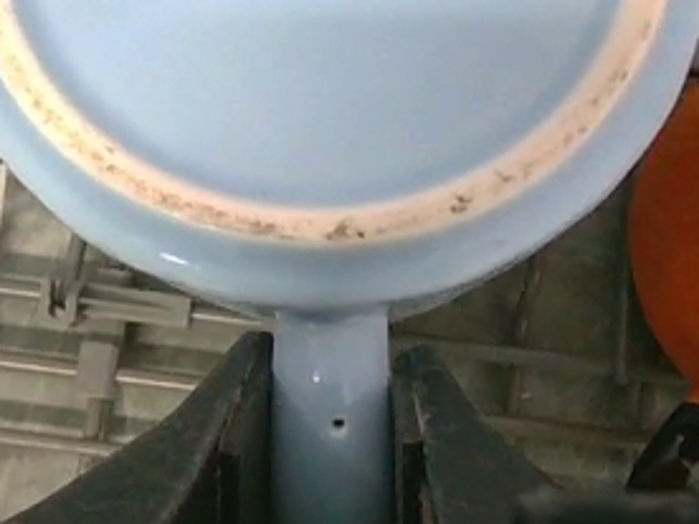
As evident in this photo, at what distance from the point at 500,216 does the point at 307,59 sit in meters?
0.03

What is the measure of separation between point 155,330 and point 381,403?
0.10 meters

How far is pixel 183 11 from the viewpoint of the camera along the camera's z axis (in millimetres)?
121

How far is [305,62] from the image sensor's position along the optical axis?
12.0 centimetres

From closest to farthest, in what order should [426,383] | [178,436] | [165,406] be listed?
1. [178,436]
2. [426,383]
3. [165,406]

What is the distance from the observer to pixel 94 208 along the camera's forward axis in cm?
11.8

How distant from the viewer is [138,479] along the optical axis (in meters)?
0.09

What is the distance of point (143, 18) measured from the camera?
0.12 m

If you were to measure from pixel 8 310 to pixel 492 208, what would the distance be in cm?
13.5

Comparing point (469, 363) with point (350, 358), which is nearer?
point (350, 358)

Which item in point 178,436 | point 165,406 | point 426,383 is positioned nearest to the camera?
point 178,436

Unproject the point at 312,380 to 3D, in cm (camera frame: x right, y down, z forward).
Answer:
(-0.5, 1.5, 12.5)

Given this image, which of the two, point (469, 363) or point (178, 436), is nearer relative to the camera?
point (178, 436)

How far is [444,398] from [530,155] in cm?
3.0

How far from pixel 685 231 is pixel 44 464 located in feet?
0.46

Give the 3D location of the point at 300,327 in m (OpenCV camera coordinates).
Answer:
(-0.006, 0.008, 0.126)

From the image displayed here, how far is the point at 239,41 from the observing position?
0.12 m

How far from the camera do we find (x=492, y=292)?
8.63 inches

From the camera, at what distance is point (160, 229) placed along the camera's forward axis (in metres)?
0.12

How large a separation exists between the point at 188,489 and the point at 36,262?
0.14 metres

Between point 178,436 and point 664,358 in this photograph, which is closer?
point 178,436

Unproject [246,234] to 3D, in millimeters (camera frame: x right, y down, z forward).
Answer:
(-12, -3, 116)

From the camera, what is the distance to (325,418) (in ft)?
0.41
